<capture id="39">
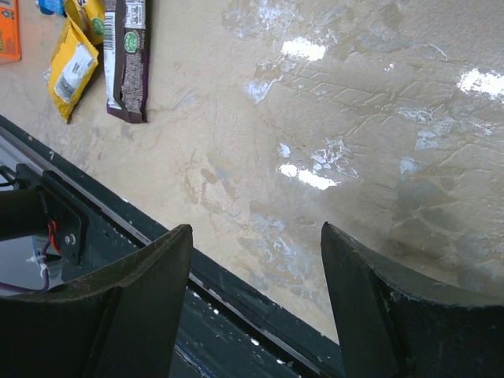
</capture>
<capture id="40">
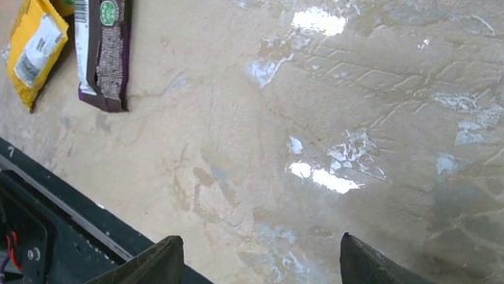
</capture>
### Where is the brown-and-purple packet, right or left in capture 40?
left

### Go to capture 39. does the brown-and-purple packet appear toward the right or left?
left

